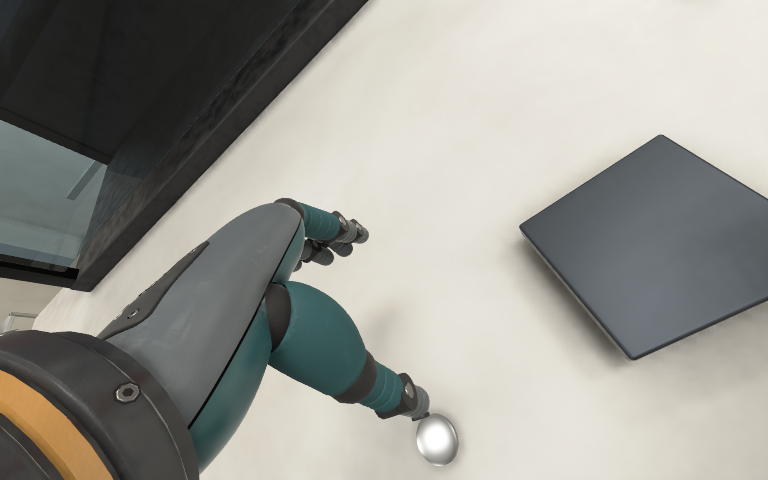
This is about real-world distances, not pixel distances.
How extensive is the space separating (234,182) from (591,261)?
77.7cm

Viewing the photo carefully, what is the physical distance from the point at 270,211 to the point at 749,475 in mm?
342

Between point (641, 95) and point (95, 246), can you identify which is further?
point (95, 246)

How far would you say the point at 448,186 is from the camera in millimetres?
400

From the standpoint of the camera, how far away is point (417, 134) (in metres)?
0.465

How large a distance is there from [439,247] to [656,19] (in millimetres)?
351

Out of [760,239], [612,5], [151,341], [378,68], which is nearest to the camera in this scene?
[151,341]

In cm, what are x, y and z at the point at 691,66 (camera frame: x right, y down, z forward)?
(30.9, -17.4, 29.4)

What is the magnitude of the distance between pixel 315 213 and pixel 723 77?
0.402 m

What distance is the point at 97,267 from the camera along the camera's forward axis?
39.54 inches

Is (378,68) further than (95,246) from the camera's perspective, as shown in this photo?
No

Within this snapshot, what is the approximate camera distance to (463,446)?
0.285 m

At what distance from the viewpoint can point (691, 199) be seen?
0.229 metres

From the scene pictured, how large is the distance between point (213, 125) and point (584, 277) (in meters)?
0.927

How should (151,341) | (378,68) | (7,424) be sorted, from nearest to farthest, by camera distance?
(7,424) < (151,341) < (378,68)

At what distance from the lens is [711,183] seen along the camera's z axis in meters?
0.226

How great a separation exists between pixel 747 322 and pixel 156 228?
124.4cm

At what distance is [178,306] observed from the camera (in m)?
0.074

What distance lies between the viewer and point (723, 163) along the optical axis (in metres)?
0.255

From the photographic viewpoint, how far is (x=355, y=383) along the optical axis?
11.2 cm

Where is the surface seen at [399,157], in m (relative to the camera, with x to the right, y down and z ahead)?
(0.025, -0.132, 0.469)

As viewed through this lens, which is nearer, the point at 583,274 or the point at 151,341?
the point at 151,341

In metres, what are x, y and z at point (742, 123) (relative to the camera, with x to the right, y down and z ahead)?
(0.315, -0.103, 0.257)
